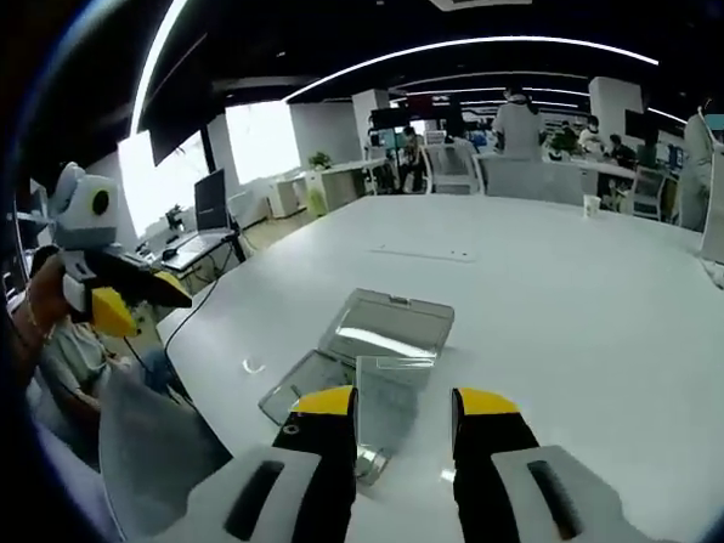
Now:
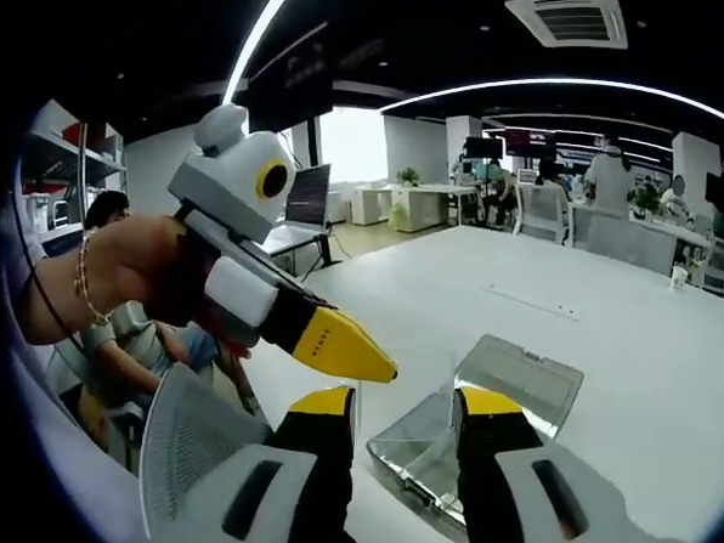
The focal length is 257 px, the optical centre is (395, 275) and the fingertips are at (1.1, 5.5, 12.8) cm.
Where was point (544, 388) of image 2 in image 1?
[418, 328]
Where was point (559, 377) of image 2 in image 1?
[430, 315]
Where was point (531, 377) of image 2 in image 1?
[403, 320]
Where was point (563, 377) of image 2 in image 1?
[433, 315]
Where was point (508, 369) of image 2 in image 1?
[378, 317]
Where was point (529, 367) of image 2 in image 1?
[399, 311]
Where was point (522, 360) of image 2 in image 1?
[392, 306]
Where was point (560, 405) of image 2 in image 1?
[435, 341]
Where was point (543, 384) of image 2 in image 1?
[416, 325]
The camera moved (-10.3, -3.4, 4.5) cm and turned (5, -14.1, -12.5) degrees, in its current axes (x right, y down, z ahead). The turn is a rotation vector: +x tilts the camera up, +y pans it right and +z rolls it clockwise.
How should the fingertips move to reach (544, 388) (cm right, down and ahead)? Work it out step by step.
Match in image 1: (418, 328)
Lens distortion: too large to triangulate
Estimated depth ≈ 26.1 cm
Right of the camera ≈ 18.7 cm
Down from the camera ≈ 14.2 cm
From the fingertips = (right, down, depth) - fingertips = (18.7, 14.2, 26.1) - (1.1, 5.5, 12.8) = (17.6, 8.7, 13.3) cm
Between the fingers? no
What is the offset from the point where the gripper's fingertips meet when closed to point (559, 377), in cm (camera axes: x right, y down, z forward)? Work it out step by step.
Match in image 1: (430, 315)
Lens distortion: too large to triangulate
Estimated depth ≈ 26.3 cm
Right of the camera ≈ 21.1 cm
Down from the camera ≈ 13.1 cm
From the fingertips = (right, down, depth) - fingertips = (21.1, 13.1, 26.3) - (1.1, 5.5, 12.8) = (20.0, 7.6, 13.5) cm
Between the fingers? no
